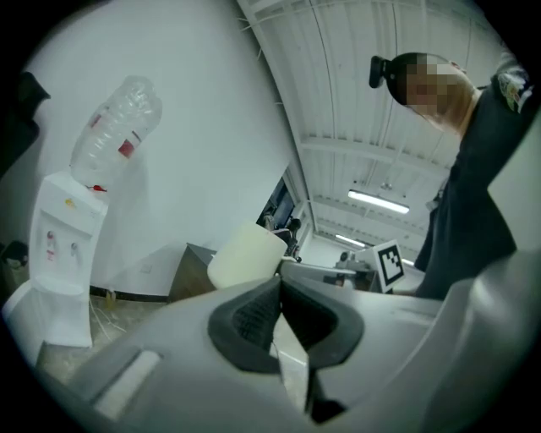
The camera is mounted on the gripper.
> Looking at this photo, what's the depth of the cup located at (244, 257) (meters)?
That's 0.145 m.
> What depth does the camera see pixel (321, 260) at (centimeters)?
Approximately 460.7 cm.
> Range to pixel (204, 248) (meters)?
Roughly 1.043 m.
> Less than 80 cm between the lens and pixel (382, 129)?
No
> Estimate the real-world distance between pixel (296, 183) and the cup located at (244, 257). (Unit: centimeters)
It comes to 299.9 cm.
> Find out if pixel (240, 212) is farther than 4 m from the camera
No
